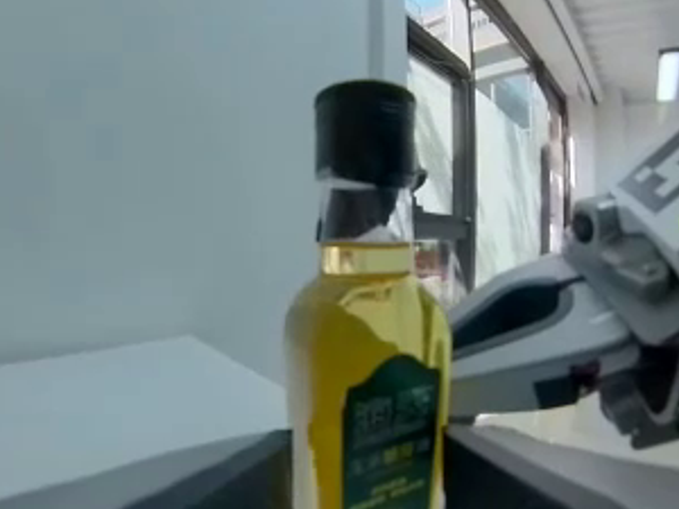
Query: Report the depth value at the black cap. Answer in a sentence.
Result: The black cap is at a depth of 0.104 metres.
Query: The black cap width? Answer in a sentence.
Result: The true width of the black cap is 0.031 metres.
Query: Find the depth of the bottle. Answer in a sentence.
Result: From the lens, the bottle is about 0.102 metres away.
